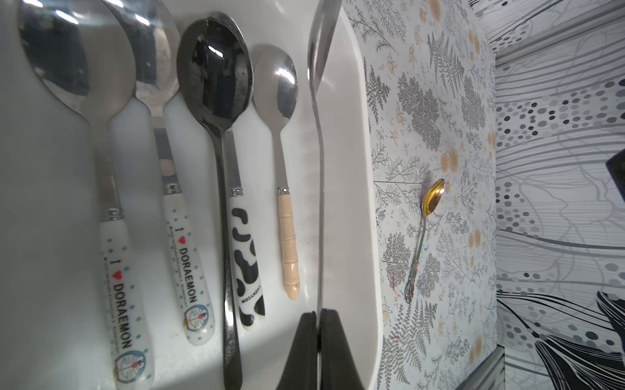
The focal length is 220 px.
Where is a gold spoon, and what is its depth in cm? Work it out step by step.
Location: (430, 201)
Endpoints: (404, 293), (437, 180)
Span in the image = √((437 − 404)² + (293 − 180)²) = 118 px
Actual span ≈ 14.9 cm
Depth = focal length × actual span ÷ span in the image = 220 × 14.9 ÷ 118 = 27.8 cm
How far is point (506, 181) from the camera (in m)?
0.589
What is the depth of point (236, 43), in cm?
12.6
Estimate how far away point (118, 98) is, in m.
0.107
